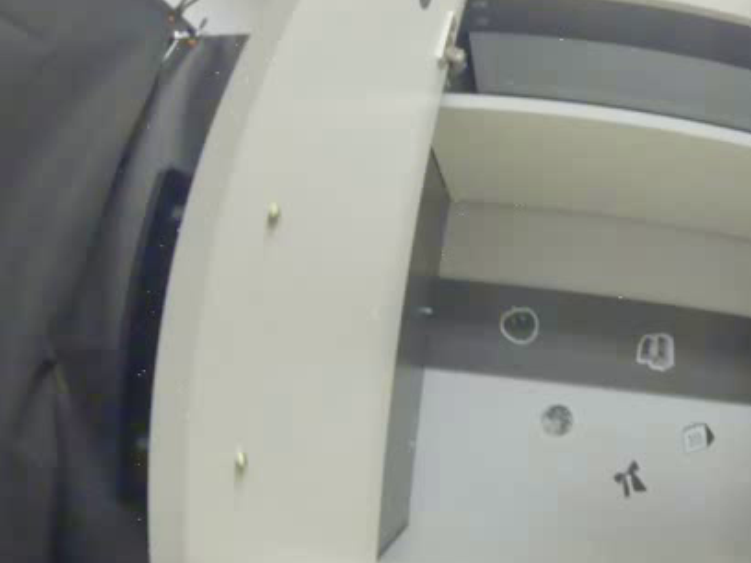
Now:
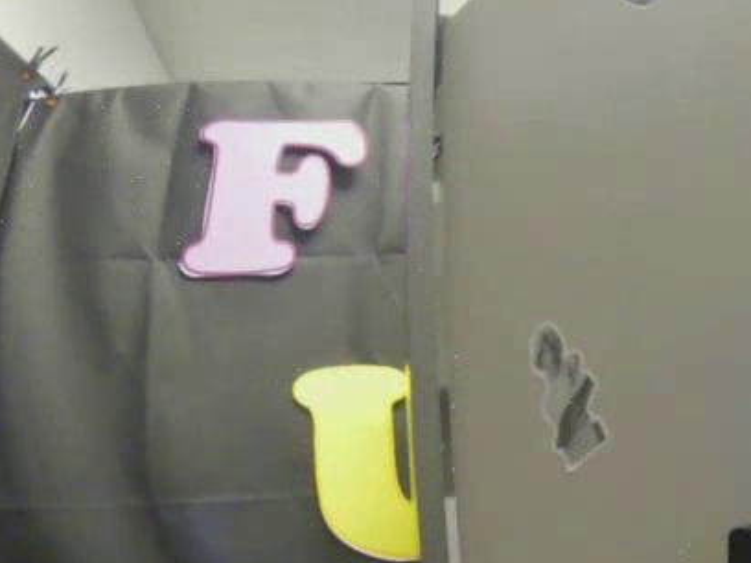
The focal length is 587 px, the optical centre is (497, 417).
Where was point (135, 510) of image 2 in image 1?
hidden
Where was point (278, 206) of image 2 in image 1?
hidden
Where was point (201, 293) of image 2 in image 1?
hidden
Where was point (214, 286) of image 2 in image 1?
hidden
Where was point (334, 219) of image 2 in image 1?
hidden
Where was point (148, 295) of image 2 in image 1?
hidden
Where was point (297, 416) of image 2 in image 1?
hidden
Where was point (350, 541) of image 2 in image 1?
hidden
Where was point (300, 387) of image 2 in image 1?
hidden
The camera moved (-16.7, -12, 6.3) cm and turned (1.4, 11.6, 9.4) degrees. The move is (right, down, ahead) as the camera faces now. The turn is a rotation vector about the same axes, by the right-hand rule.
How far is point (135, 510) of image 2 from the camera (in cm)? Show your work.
Match in image 1: hidden, so can't triangulate
Depth by eye ≈ 70.8 cm
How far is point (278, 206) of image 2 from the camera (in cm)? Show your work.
Match in image 1: hidden, so can't triangulate
Depth by eye ≈ 87.2 cm
